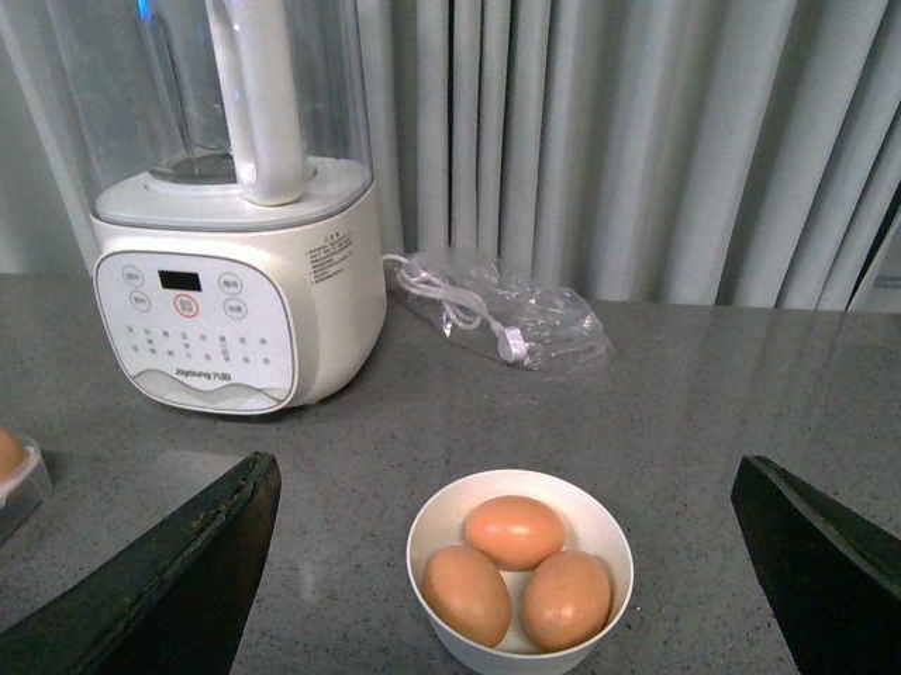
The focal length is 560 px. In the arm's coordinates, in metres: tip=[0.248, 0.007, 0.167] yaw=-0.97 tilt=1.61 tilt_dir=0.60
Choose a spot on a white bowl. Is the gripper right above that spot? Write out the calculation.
White bowl: pixel (423, 542)
Spot straight below the gripper: below the picture
Error right in the picture ≈ -0.029 m
Error up in the picture ≈ 0.148 m
Picture right, in the arm's axes = (cos(yaw), sin(yaw)) = (cos(-0.97), sin(-0.97)) = (0.565, -0.825)
Picture up, in the arm's axes = (-sin(yaw), cos(yaw)) = (0.825, 0.565)
Move = error right × picture right + error up × picture up = -0.029 × (0.565, -0.825) + 0.148 × (0.825, 0.565) = (0.106, 0.108) m
New position = tip + move = (0.248, 0.007) + (0.106, 0.108) = (0.354, 0.115) m
Length of the move = √(0.106² + 0.108²) = 0.151 m
Lined up (within 0.02 m)? 0.151 ≥ 0.02, so no
